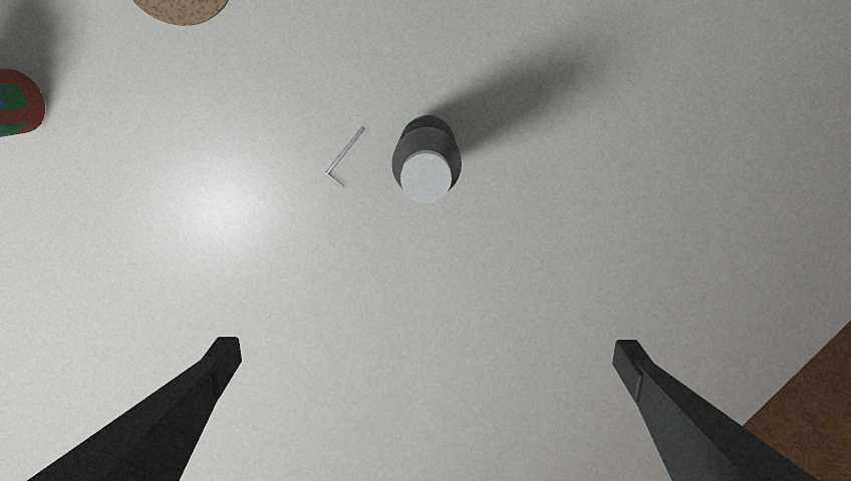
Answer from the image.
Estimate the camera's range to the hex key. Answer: Estimated at 439 millimeters.
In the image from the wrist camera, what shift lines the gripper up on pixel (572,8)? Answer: 115 millimeters right and 113 millimeters up.
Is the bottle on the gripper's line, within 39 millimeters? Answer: yes
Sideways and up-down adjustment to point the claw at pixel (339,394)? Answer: It needs 91 millimeters left and 252 millimeters down.
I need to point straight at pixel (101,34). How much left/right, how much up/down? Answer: 267 millimeters left and 94 millimeters up to line up with pixel (101,34).
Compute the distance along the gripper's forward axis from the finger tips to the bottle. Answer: That'd be 169 millimeters.
